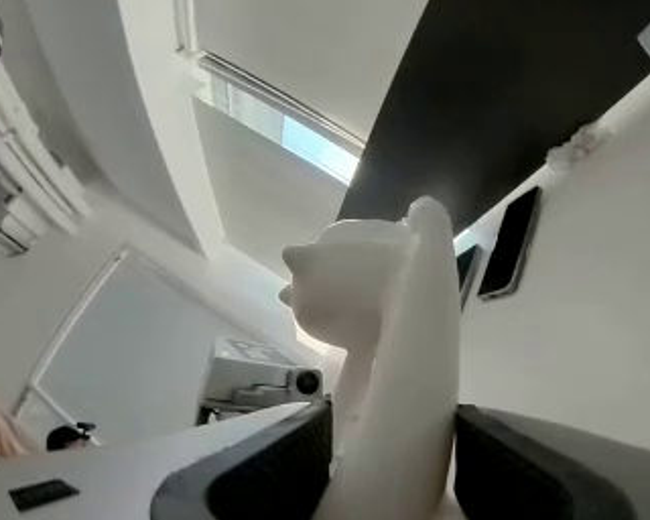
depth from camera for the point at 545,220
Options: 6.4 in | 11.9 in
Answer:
11.9 in
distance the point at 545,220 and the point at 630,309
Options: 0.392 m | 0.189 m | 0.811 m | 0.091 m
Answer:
0.189 m
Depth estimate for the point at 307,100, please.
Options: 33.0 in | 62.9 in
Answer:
33.0 in
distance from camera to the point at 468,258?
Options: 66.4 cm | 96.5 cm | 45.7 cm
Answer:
45.7 cm
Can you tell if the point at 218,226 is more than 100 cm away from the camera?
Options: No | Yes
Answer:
Yes
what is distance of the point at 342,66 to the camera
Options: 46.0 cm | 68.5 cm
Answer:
68.5 cm
